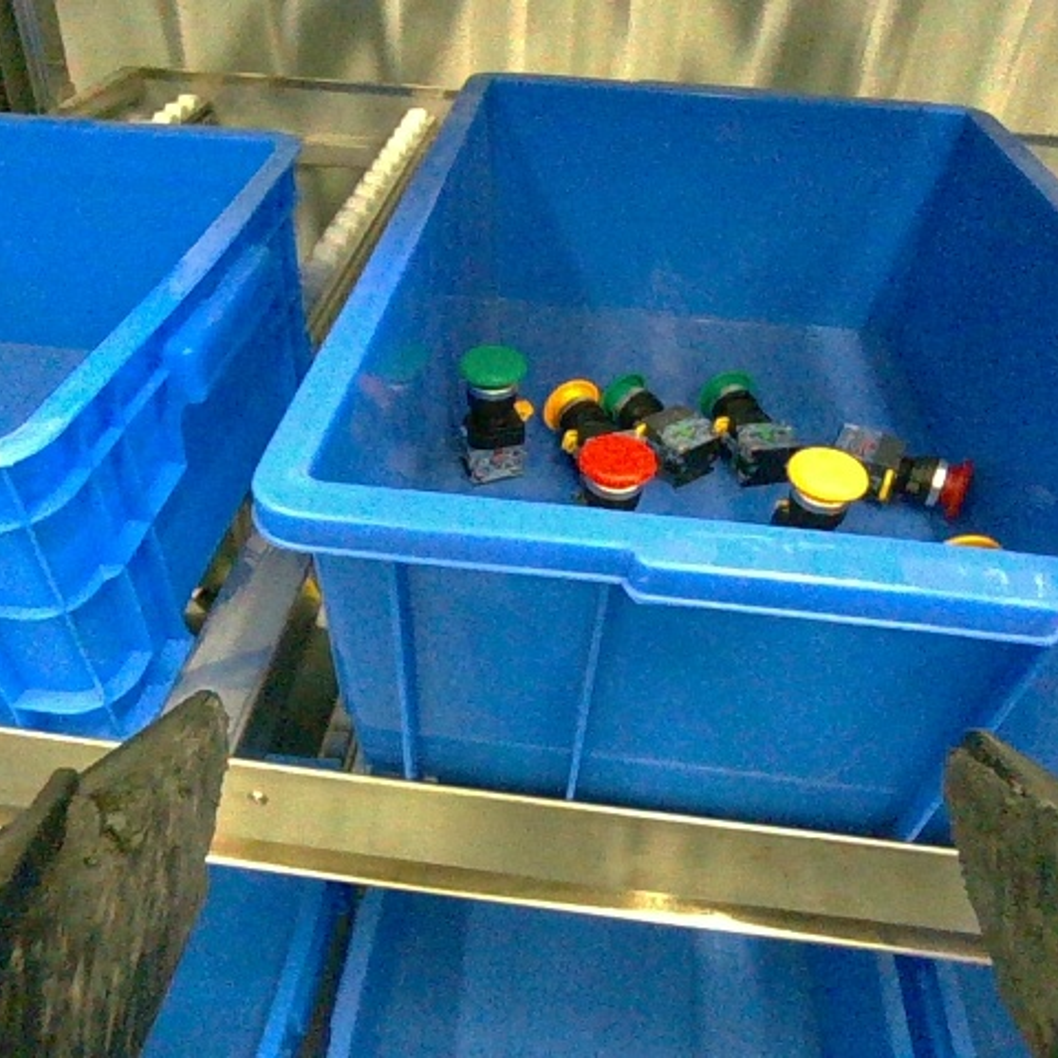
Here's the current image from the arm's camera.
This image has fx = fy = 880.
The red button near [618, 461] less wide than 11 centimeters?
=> Yep
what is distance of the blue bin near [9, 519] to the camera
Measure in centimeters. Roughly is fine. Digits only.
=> 30
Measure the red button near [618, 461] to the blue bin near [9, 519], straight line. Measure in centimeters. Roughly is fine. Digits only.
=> 31
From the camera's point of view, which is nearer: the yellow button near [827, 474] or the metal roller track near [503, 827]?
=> metal roller track
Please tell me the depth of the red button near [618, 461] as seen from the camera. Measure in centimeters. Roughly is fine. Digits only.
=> 50
